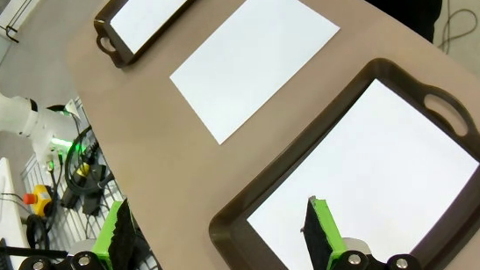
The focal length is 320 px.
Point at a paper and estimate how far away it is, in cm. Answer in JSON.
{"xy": [273, 33], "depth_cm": 58.1}
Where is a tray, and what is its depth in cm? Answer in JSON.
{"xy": [247, 257], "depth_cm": 45.1}
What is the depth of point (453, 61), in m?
0.395
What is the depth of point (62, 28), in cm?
304.8
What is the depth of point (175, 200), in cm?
55.8
